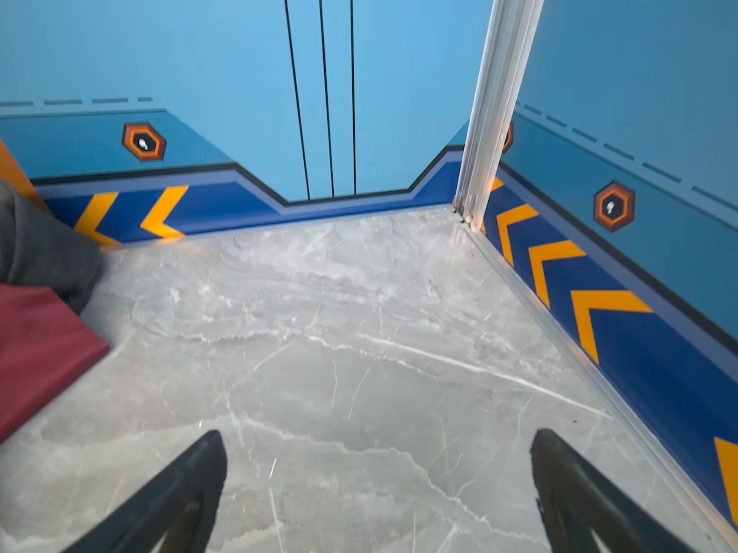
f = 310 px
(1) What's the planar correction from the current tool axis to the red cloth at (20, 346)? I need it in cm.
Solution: left by 28.7; down by 7.9
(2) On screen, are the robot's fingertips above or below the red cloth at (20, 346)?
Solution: below
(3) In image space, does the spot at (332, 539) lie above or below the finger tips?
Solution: below
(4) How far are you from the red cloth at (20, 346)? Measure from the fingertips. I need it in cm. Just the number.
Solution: 32.7
